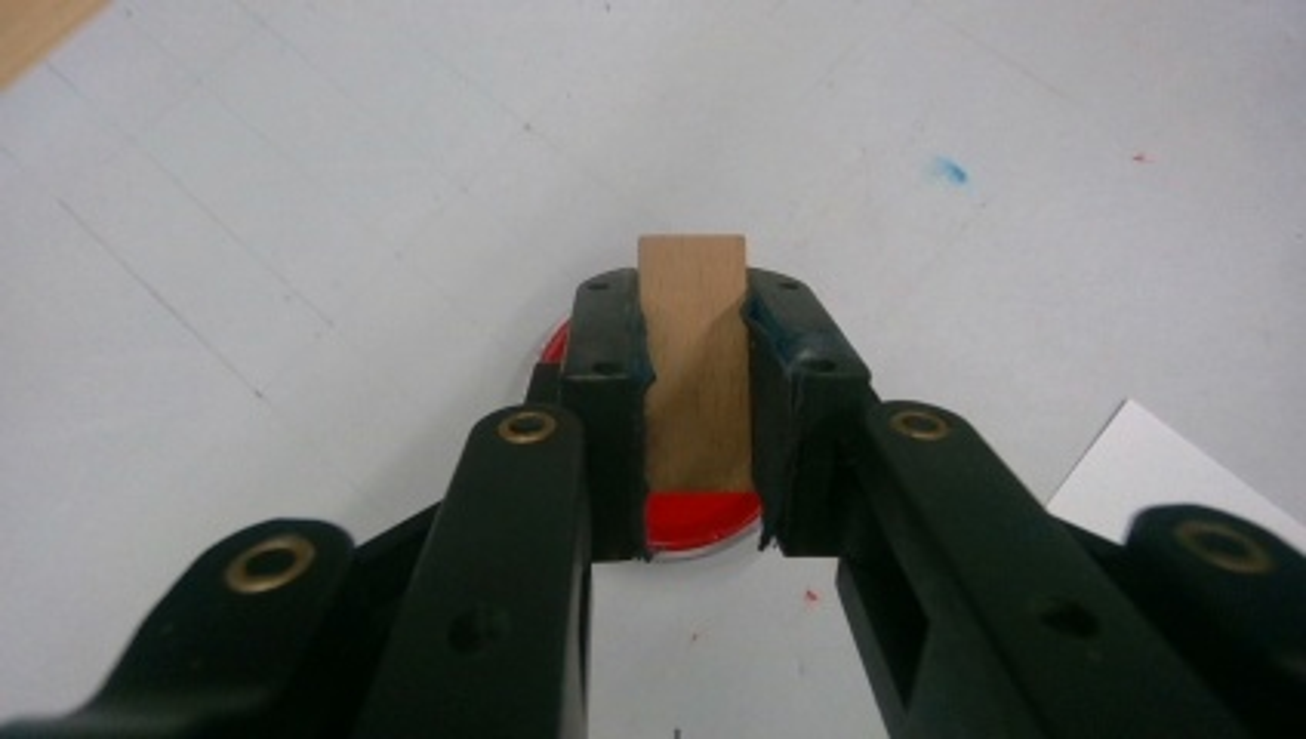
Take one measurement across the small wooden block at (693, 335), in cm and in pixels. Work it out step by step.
True size ≈ 3.9 cm
Opposite edges: (690, 240), (699, 492)
Apparent size = √((699 - 690)² + (492 - 240)²) = 252 px
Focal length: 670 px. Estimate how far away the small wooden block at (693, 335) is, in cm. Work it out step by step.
Distance from the camera = focal length × true size / apparent size = 670 × 3.9 / 252 = 10.4 cm
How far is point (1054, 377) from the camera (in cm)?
19.6
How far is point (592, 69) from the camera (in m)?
0.226
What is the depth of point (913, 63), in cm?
22.2
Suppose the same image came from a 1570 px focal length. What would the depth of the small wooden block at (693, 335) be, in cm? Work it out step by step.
Distance from the camera = focal length × true size / apparent size = 1570 × 3.9 / 252 = 24.3 cm
